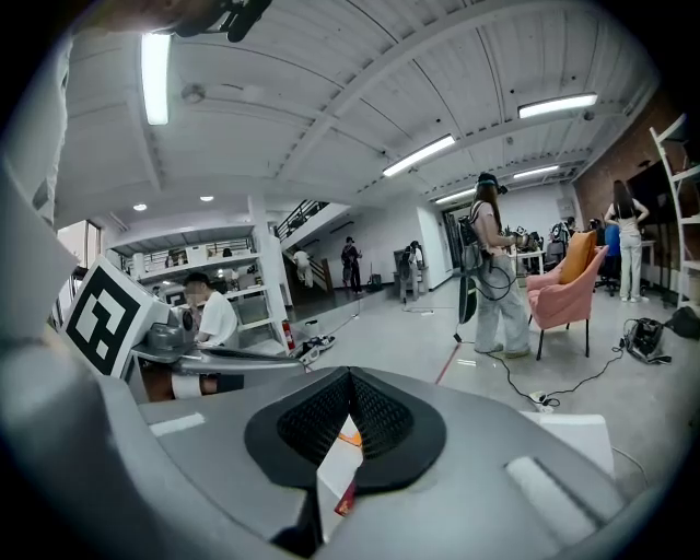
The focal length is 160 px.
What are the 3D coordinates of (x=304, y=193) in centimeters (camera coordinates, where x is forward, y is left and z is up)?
(291.0, 85.0, 178.8)

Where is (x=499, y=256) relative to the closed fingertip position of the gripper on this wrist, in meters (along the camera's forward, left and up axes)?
(0.871, -1.134, 0.269)

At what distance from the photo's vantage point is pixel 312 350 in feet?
6.17

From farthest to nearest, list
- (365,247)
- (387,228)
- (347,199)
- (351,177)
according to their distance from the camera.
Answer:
(365,247), (387,228), (347,199), (351,177)

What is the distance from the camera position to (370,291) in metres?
4.70

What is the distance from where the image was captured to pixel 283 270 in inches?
174.54

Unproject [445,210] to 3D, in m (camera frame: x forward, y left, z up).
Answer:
(5.562, -3.760, 2.899)

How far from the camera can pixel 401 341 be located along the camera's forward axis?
1934 millimetres

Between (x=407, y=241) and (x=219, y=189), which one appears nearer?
(x=219, y=189)

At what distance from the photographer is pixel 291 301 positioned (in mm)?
4570

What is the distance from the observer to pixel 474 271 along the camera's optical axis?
43.33 inches

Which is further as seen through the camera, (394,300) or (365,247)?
(365,247)

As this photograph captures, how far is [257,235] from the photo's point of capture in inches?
88.37

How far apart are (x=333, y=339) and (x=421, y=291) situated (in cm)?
299.5

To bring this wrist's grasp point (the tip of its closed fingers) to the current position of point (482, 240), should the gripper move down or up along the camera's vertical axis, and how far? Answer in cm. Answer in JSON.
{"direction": "up", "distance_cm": 39.6}

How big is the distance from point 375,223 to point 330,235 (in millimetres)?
1961

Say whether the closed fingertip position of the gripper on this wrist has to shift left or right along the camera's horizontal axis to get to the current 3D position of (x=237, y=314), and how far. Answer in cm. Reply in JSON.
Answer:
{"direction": "left", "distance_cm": 131.7}

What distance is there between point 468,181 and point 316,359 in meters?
5.44

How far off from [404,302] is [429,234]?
2.26 meters

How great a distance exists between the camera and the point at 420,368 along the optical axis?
1.33m

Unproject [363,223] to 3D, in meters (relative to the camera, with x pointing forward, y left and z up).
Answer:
(5.227, -0.496, 2.023)

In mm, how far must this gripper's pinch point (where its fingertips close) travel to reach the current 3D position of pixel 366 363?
1720

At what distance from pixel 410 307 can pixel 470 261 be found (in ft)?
7.36

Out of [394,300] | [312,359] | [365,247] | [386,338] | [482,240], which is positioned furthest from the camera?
[365,247]

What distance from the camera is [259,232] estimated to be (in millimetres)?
2302

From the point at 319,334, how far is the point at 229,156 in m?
3.06
